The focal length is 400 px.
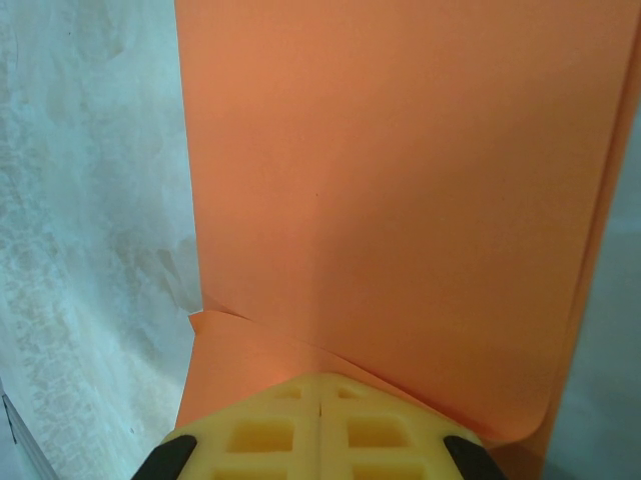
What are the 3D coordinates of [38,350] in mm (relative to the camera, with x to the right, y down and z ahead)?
(-224, 84, 309)

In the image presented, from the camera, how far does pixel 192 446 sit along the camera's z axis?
0.061m

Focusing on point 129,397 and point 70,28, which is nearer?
point 70,28

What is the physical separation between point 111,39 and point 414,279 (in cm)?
12.4

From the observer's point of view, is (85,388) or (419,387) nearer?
(419,387)

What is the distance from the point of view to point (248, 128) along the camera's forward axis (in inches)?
3.56

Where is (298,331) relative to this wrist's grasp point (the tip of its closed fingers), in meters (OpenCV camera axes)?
(-0.006, -0.015, 0.000)

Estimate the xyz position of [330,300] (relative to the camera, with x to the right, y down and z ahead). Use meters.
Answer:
(0.002, 0.012, 0.085)

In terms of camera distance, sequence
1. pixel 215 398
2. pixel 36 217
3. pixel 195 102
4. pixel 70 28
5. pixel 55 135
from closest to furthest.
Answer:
pixel 195 102 → pixel 215 398 → pixel 70 28 → pixel 55 135 → pixel 36 217

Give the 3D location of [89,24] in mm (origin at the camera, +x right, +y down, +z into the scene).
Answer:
(-79, -75, 133)

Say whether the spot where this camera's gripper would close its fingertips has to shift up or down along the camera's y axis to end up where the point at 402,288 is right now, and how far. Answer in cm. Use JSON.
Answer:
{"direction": "up", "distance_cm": 2.7}

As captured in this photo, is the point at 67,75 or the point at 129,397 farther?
the point at 129,397

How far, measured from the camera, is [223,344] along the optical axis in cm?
11.5

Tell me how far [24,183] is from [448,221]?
0.257 metres

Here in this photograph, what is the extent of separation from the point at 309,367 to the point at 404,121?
0.059 metres

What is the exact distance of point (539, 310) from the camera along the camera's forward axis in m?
0.058

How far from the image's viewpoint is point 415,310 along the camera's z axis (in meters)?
0.072

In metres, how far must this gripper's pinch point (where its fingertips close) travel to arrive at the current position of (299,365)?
0.009

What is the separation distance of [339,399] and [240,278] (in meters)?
0.043

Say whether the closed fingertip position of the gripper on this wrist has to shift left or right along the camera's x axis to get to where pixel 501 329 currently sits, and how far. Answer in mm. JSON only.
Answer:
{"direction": "right", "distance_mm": 28}

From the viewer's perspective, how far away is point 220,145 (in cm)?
9.8

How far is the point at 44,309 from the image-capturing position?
0.264 m

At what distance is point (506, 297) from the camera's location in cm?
6.1

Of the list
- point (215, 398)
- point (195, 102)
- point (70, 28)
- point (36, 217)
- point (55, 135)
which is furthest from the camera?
point (36, 217)

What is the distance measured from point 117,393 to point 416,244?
0.633 ft

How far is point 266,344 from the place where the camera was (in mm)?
102

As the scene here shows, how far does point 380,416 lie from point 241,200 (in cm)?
5.8
